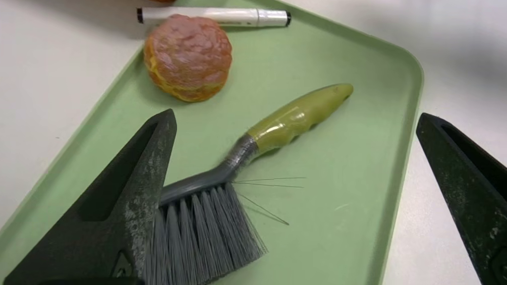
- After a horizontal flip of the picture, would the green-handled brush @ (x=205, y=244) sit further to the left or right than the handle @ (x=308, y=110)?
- right
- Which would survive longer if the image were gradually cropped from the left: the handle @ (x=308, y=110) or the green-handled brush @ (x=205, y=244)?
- the handle
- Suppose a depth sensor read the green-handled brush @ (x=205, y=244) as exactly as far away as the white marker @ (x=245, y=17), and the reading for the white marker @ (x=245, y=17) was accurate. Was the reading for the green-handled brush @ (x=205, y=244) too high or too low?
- too high
